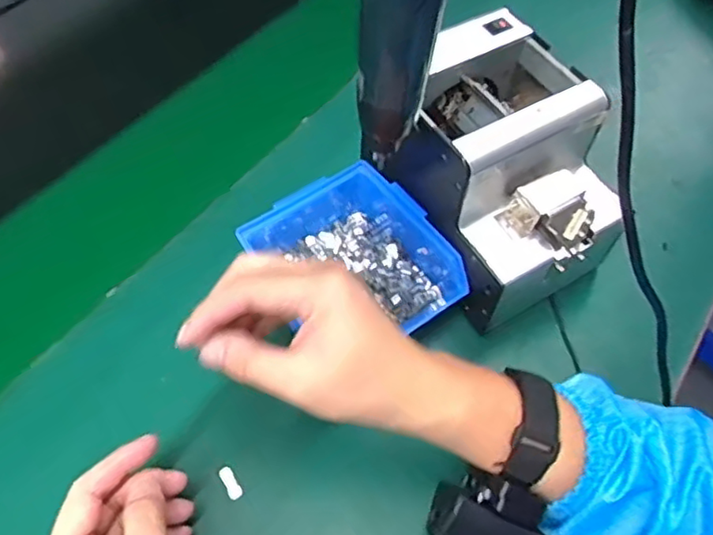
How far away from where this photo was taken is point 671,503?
13.83 inches

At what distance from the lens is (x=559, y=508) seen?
36.8 centimetres

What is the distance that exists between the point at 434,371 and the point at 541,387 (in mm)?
77

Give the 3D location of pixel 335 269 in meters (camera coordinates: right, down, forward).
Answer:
(-0.011, 0.000, 0.334)

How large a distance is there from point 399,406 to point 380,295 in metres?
0.158

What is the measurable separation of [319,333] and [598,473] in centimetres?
17.7

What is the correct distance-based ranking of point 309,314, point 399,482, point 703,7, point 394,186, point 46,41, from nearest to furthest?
point 309,314, point 399,482, point 394,186, point 703,7, point 46,41

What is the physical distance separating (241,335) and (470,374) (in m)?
0.132

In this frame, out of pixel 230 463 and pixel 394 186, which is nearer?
pixel 230 463

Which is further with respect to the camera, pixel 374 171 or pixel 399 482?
pixel 374 171

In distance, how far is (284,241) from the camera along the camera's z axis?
19.99 inches

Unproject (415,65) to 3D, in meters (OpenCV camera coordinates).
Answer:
(0.026, -0.091, 0.271)

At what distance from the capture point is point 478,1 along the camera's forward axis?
35.00 inches

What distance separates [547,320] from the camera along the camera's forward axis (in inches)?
19.52

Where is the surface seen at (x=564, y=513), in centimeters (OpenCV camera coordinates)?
(11.9, 14.0, 36.9)

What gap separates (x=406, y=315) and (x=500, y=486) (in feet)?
0.486

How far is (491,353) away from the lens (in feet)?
1.577

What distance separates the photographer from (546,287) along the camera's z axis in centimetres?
47.5

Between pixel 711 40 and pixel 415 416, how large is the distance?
0.589 m

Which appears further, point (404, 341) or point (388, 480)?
point (388, 480)

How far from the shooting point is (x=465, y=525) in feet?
1.164

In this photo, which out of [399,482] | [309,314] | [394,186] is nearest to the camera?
[309,314]

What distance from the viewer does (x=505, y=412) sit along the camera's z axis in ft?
1.162
